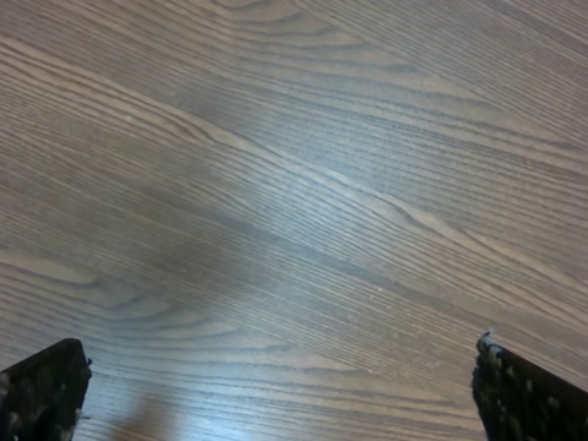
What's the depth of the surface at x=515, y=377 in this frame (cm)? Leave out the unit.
8.0

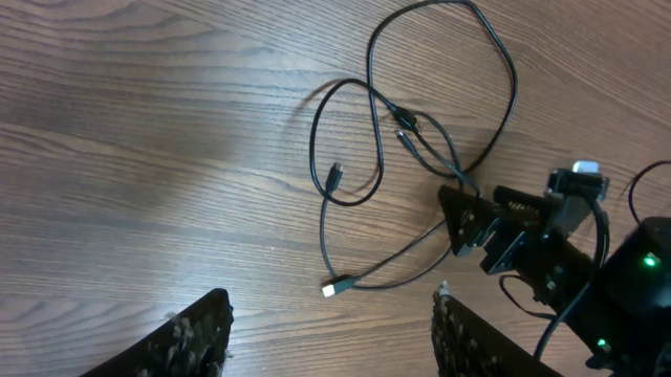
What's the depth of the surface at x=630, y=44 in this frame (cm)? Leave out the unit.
47.9

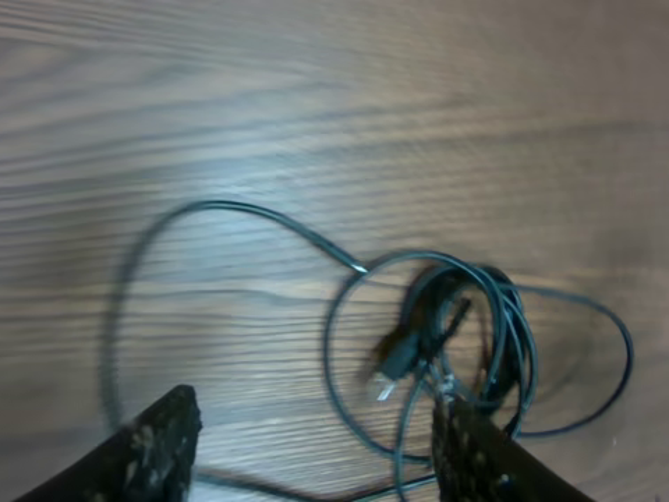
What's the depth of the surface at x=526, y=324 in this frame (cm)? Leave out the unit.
32.4

